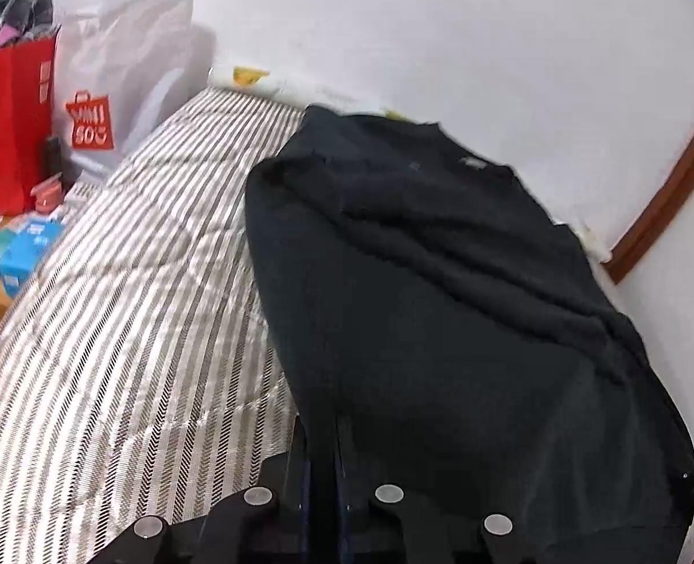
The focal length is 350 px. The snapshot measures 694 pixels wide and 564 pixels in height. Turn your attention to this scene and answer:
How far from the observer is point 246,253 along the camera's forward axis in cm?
23.4

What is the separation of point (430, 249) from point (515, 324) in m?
0.10

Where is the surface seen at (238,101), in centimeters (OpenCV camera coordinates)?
(-14.8, -26.6, 44.7)

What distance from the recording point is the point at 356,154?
35.9cm

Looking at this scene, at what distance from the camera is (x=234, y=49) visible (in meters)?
0.46

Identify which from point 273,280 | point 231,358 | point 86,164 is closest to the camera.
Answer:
point 231,358

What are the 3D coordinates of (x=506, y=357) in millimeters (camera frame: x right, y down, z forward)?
(128, 55, 256)

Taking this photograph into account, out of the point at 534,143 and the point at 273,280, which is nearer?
the point at 273,280

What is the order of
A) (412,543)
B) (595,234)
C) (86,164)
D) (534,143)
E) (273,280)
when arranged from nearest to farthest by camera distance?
(412,543), (273,280), (86,164), (534,143), (595,234)

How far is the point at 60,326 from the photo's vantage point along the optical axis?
0.14m

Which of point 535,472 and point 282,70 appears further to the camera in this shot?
point 282,70

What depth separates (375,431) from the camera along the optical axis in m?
0.17

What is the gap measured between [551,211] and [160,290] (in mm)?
705

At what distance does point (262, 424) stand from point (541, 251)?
0.40 m

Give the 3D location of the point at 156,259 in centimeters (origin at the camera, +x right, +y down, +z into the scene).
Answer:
(-11.9, -1.8, 20.0)

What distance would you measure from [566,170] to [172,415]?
785 mm

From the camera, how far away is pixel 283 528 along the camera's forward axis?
63 millimetres

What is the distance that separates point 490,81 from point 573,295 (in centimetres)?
39.8

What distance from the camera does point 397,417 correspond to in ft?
0.59

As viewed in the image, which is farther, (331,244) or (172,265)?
(331,244)

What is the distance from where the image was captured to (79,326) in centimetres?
14.7

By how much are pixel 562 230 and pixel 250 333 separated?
54.9cm

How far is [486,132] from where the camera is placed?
1.884 feet
